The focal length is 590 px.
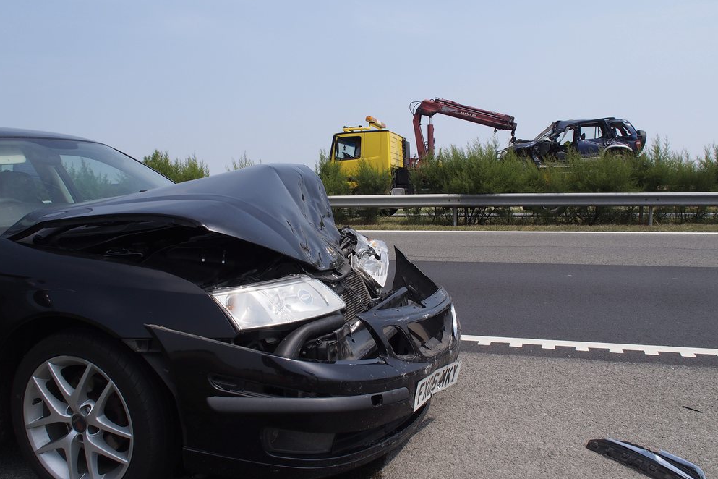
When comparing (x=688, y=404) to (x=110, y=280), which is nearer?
(x=110, y=280)

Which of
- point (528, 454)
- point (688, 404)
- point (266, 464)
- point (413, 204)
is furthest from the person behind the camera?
point (413, 204)

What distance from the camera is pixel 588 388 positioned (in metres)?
3.63

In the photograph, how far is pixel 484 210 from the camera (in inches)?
599

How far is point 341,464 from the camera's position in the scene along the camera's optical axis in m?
2.28

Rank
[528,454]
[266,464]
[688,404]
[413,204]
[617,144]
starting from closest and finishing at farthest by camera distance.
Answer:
[266,464]
[528,454]
[688,404]
[413,204]
[617,144]

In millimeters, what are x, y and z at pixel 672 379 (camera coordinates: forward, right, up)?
(3779, 2010, -898)

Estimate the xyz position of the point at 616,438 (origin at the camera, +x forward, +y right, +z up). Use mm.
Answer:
(2975, 1301, -1007)

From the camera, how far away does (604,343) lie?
4555 mm

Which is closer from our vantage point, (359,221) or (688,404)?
(688,404)

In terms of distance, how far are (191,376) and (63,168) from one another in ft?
6.45

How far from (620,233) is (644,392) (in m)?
8.39

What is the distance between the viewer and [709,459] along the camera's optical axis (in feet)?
9.02

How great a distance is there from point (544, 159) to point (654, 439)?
1464 cm

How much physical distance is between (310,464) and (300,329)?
510 millimetres

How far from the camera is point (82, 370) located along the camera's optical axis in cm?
237

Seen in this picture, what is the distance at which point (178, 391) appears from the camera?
7.19ft

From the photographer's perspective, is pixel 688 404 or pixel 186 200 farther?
pixel 688 404

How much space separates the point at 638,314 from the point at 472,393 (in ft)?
8.73

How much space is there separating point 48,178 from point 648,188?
50.0 ft

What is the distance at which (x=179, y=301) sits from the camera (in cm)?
222

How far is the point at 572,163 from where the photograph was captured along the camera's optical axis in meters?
15.7

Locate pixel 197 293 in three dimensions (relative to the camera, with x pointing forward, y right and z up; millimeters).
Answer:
(2242, -612, -205)
